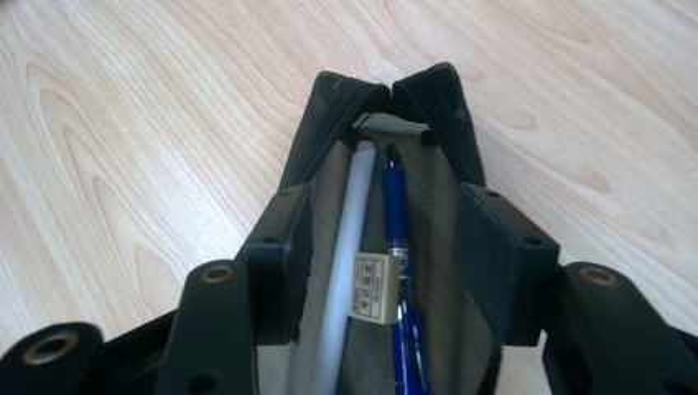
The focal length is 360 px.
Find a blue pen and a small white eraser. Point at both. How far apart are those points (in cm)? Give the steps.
Blue pen: at (409, 348), depth ≈ 17.4 cm
Small white eraser: at (376, 267), depth ≈ 17.6 cm
Offset across the image ≈ 4.2 cm
Depth offset = 17.6 - 17.4 = 0.2 cm
Total distance = sqrt(offset across the image^2 + depth offset^2) = sqrt(4.2^2 + 0.2^2) = 4.2 cm
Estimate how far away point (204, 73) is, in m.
0.242
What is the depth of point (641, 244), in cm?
17.8
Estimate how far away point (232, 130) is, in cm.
22.6
